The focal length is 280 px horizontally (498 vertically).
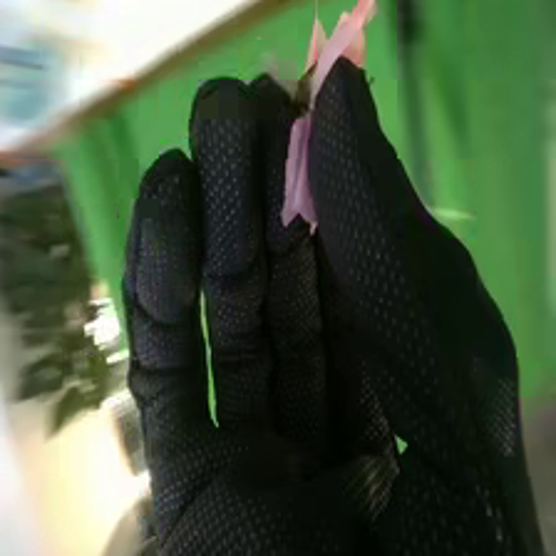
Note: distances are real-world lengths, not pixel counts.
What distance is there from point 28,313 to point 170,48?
3057 mm

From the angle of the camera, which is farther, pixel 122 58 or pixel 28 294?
pixel 28 294

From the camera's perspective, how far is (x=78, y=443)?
2720 mm

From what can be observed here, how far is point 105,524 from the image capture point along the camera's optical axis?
2.848 m

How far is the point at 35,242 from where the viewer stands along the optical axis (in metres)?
2.481

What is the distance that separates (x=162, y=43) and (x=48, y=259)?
117.18 inches

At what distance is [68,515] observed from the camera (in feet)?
8.575

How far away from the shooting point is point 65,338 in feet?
8.520

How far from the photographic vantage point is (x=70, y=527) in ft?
8.602

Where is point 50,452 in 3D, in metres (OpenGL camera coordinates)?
(-2.123, -0.920, -2.566)

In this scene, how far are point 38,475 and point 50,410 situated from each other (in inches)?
12.29

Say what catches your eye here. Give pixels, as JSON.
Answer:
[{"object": "pink flower", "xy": [296, 179]}]

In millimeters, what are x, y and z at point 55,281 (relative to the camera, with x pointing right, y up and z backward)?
(-2054, -29, -2536)

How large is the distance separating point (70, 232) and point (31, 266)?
0.354m

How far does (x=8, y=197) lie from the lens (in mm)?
2443

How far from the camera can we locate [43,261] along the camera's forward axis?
2500mm
